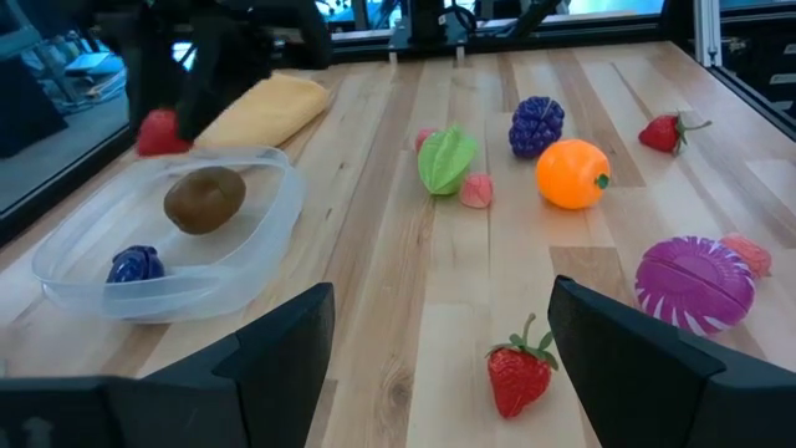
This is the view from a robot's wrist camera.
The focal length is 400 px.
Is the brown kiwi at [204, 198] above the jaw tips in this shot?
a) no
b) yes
b
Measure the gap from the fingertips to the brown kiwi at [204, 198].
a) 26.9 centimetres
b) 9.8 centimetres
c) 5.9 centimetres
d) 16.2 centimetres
a
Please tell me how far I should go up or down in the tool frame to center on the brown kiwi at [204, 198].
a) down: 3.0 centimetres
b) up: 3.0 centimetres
a
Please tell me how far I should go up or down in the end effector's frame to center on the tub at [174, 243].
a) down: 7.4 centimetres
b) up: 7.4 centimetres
a
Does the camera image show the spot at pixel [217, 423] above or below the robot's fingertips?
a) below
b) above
a
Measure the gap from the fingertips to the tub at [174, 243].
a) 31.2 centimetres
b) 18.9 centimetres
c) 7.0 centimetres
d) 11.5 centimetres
a
